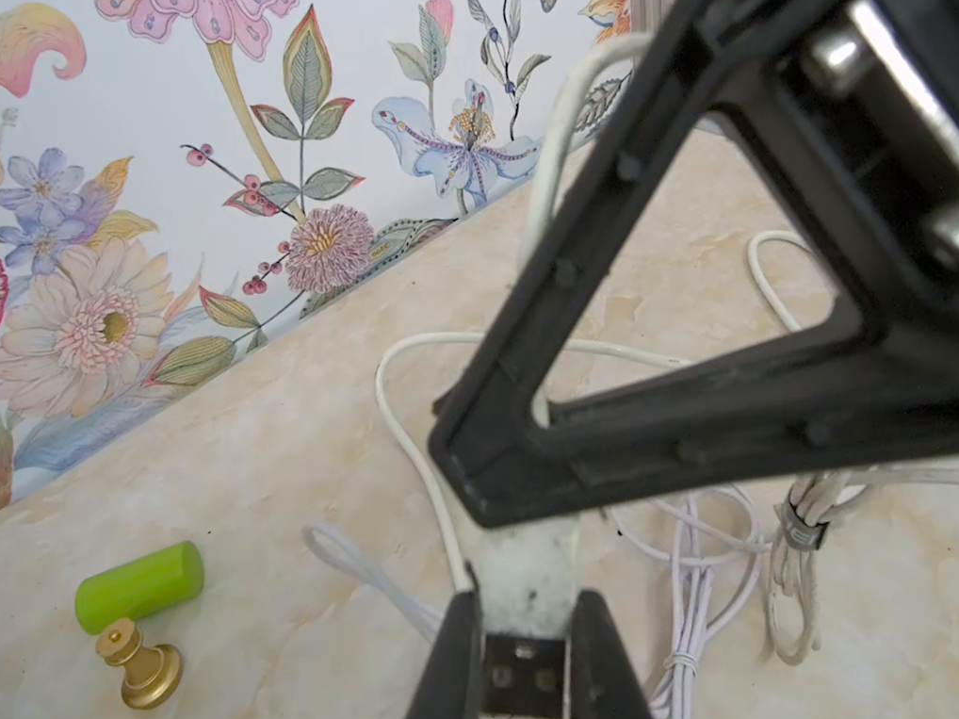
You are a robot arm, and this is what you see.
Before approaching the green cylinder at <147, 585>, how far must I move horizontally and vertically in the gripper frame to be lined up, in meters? The gripper should go 0.21 meters to the left and 0.22 meters down.
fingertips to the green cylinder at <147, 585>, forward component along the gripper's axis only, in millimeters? About 178 millimeters, forward only.
